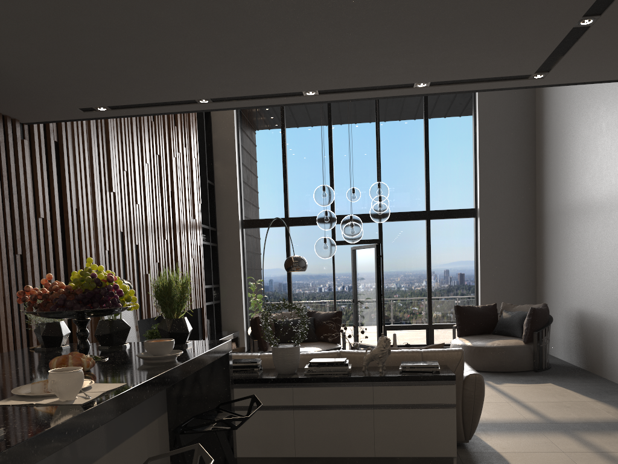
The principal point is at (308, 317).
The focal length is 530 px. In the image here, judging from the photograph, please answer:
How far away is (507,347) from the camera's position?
7.21 m

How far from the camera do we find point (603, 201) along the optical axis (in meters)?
6.59

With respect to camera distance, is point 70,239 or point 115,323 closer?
point 115,323

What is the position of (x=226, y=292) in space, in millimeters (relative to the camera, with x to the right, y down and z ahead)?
(-1531, -482, 9815)

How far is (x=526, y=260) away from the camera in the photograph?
30.3 ft

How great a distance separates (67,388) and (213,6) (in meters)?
1.96

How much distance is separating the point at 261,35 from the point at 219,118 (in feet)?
24.1

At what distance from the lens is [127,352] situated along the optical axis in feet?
6.74

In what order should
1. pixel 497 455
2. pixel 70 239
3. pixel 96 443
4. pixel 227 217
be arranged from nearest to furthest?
pixel 96 443
pixel 497 455
pixel 70 239
pixel 227 217

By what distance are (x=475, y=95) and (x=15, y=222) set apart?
8057 millimetres

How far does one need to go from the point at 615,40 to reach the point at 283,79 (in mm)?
1883

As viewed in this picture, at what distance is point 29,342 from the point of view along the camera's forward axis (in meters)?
3.98

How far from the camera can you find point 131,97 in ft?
11.5

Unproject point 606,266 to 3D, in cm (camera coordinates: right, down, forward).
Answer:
(369, -64, 654)

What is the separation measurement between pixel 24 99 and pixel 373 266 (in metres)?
7.14

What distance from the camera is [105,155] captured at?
5210 mm

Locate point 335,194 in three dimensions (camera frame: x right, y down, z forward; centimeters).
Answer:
(49, -227, 973)

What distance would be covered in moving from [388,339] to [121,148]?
3622 mm

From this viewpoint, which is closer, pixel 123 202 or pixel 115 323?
pixel 115 323

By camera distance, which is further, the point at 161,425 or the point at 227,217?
the point at 227,217

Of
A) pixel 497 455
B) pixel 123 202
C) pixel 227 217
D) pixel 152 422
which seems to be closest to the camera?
pixel 152 422

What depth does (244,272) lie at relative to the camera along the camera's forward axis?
991cm

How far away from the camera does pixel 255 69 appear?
311 centimetres
